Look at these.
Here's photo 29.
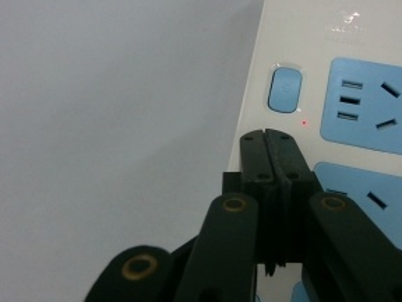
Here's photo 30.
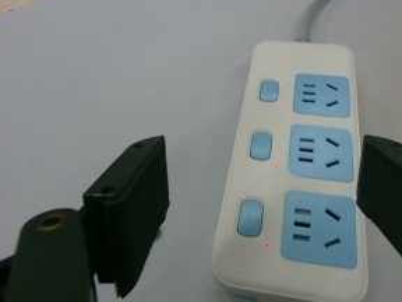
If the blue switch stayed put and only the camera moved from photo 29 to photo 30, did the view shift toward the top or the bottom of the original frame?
the top
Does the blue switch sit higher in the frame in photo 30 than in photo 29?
no
